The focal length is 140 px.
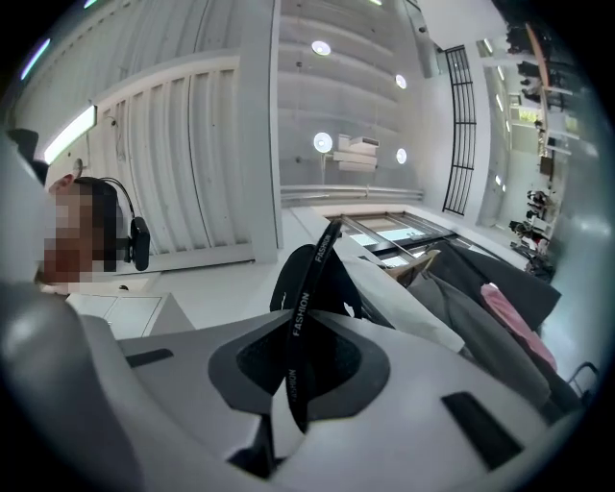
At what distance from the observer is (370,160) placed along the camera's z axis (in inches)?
162.86

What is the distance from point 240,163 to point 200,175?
41.0 centimetres

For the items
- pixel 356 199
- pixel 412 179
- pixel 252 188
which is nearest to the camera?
pixel 252 188

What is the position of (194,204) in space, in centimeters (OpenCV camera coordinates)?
(-109.0, -36.3, 123.8)

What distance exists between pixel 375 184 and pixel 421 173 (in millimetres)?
2232

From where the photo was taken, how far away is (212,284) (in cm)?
112.9

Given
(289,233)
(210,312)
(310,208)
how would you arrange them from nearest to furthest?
(210,312)
(289,233)
(310,208)

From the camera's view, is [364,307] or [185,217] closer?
[364,307]

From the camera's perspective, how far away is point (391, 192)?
4342 millimetres

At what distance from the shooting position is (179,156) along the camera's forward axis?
99.6 centimetres

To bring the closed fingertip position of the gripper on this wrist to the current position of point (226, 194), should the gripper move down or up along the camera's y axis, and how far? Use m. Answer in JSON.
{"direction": "up", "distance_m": 0.507}

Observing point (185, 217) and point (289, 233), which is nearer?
point (185, 217)

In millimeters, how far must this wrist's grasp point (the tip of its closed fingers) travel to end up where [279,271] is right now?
1266

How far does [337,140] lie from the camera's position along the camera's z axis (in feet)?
12.946

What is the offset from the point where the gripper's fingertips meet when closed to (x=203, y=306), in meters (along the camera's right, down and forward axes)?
(-0.748, 0.443, 0.809)

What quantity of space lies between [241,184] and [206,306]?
1.125m

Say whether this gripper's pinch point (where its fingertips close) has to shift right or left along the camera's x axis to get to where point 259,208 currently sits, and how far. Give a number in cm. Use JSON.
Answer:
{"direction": "left", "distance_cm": 36.8}

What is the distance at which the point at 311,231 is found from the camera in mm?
2184

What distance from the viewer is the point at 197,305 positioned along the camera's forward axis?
36.03 inches

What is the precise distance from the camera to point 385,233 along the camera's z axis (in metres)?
3.045

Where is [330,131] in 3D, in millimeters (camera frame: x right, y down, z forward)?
(835, -3424, 3893)

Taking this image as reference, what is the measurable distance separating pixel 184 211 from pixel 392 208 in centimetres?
533.8

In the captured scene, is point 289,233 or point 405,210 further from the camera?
point 405,210

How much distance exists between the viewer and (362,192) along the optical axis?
4077 millimetres

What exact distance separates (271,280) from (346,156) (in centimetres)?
420.1

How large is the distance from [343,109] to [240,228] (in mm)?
5252

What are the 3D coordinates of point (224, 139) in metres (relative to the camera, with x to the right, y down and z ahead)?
(-0.726, -0.925, 1.083)
